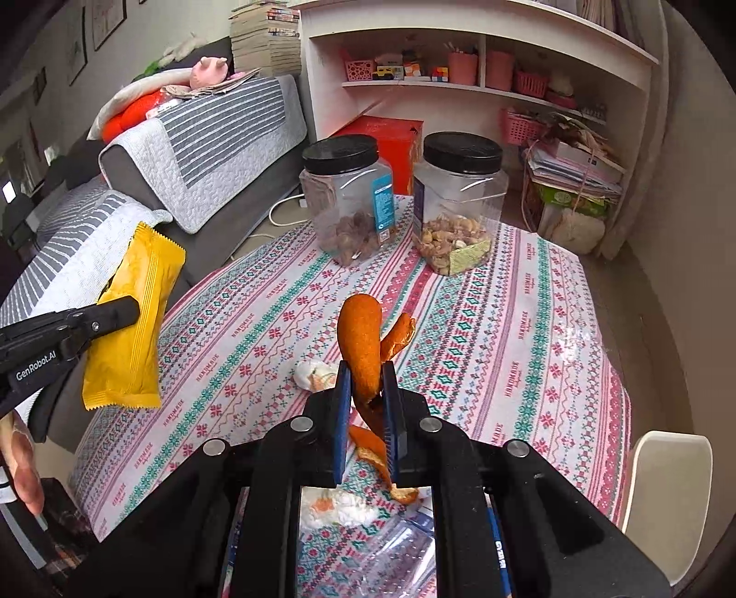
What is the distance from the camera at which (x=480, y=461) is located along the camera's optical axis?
0.209 ft

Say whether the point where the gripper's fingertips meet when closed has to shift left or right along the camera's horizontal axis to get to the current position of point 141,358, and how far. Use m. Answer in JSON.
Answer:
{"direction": "left", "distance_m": 0.159}

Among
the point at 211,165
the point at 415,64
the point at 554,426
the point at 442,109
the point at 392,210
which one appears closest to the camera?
the point at 554,426

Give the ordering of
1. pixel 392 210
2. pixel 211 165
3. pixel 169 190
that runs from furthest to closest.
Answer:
1. pixel 211 165
2. pixel 169 190
3. pixel 392 210

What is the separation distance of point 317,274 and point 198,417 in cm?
24.6

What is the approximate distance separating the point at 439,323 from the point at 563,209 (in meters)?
0.690

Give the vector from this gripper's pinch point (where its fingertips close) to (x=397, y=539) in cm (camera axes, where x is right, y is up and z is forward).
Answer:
(2.2, -15.2, 3.5)

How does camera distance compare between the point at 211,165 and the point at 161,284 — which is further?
the point at 211,165

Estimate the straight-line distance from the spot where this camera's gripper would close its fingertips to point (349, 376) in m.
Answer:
0.025

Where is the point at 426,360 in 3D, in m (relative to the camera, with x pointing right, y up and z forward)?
(0.061, -0.063, 0.287)

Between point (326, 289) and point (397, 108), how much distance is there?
0.963 metres

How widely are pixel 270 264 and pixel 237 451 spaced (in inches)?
15.21

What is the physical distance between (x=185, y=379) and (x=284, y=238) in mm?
281

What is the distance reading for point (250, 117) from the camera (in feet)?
2.238

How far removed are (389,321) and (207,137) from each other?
676 mm

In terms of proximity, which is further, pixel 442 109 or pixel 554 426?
pixel 442 109

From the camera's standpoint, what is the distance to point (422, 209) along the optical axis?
34.0cm

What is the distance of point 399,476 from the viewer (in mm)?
61

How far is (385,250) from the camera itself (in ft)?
1.339

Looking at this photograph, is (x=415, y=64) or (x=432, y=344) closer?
(x=432, y=344)

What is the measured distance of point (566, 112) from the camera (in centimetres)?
62.4

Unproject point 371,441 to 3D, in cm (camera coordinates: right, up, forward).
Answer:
(0.3, -11.8, 21.7)

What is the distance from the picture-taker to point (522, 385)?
0.250m

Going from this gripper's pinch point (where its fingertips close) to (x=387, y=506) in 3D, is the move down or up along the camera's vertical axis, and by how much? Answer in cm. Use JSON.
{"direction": "down", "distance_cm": 13.7}

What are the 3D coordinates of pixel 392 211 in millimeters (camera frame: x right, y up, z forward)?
(32, 121, 371)

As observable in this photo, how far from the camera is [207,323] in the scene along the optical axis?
340mm

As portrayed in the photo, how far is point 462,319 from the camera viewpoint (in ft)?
1.034
